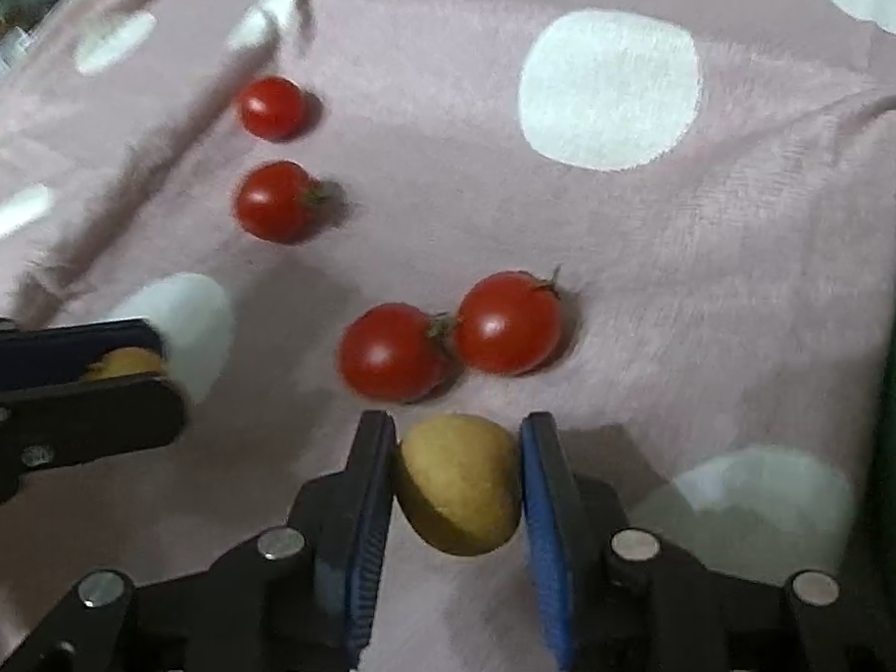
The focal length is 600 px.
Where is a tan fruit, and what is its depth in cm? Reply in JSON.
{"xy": [456, 486], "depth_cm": 10.1}
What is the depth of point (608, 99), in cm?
20.8
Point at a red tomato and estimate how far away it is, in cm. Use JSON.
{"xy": [510, 317], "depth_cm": 15.3}
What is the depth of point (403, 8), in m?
0.25
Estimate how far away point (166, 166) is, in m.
0.24
